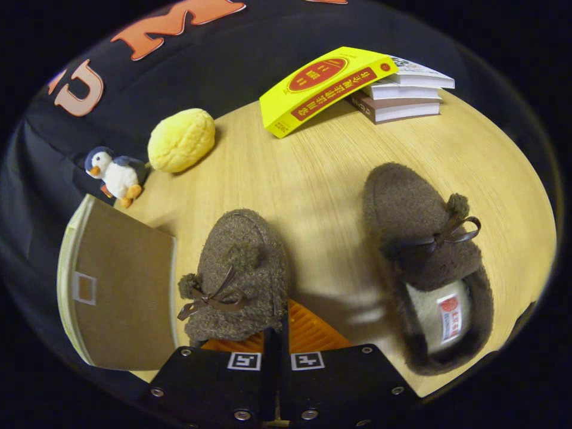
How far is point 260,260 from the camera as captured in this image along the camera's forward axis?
12.6 cm

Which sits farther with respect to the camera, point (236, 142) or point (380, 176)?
point (236, 142)

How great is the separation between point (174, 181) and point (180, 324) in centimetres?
33.5

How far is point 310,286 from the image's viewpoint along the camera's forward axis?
18.4 centimetres

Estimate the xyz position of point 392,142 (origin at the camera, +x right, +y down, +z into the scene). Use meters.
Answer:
(0.154, -0.120, 0.233)

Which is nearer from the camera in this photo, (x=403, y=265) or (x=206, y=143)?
(x=403, y=265)

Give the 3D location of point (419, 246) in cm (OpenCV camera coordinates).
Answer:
(8.9, 2.3, 10.7)

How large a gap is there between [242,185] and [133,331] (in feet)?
0.938

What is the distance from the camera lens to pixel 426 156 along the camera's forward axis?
203mm

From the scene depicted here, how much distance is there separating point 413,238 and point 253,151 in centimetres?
29.3

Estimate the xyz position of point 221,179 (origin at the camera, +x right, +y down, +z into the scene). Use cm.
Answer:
(-11.0, -7.0, 31.7)

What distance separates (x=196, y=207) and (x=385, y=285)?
300 mm

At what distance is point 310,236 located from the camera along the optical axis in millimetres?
212

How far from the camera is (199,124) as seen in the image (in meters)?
0.315

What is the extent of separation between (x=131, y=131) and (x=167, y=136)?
1.547ft

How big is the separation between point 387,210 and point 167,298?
294mm

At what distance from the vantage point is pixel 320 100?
9.78 inches

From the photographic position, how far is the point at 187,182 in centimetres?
35.6

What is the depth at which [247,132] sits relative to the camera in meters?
0.365

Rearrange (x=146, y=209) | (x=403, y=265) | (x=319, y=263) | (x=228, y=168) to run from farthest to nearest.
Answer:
(x=146, y=209) → (x=228, y=168) → (x=319, y=263) → (x=403, y=265)

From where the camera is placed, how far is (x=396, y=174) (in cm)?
14.9

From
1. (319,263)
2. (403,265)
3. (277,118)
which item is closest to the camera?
(403,265)

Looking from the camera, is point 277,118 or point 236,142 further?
point 236,142
